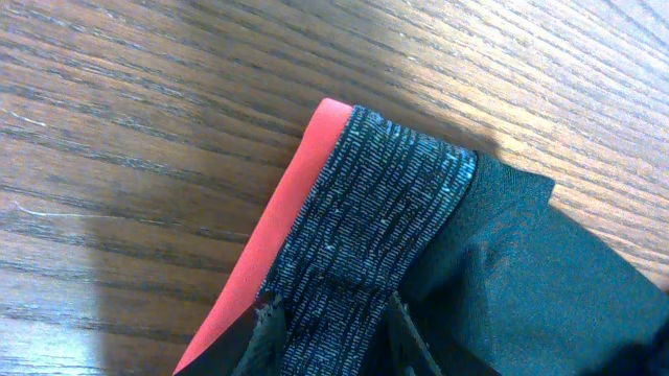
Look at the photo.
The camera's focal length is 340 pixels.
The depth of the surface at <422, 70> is 11.7 centimeters.
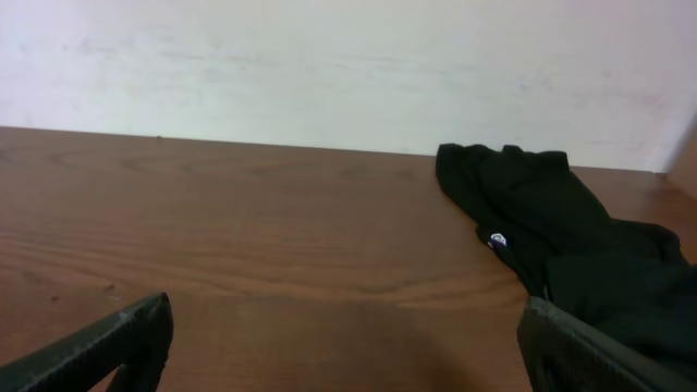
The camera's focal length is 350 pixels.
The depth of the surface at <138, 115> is 60.0 centimeters.
